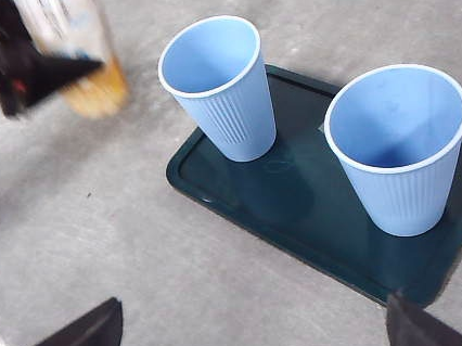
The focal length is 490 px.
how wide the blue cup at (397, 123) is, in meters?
Probably around 0.079 meters.
